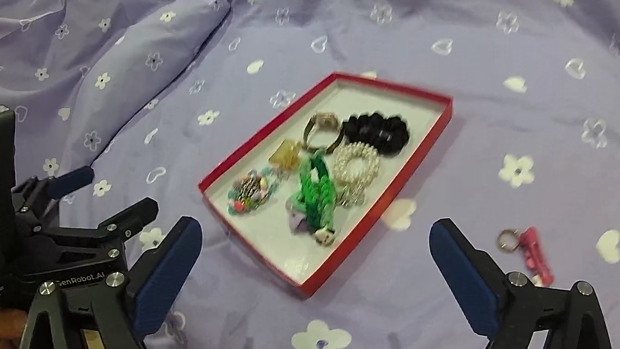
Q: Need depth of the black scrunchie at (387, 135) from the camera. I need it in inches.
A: In this image, the depth of the black scrunchie at (387, 135) is roughly 13.1 inches.
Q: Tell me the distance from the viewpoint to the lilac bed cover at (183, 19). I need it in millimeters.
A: The distance between the lens and the lilac bed cover at (183, 19) is 648 millimeters.
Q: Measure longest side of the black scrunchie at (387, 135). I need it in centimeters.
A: Measured end to end, the black scrunchie at (387, 135) is approximately 8.3 centimeters.
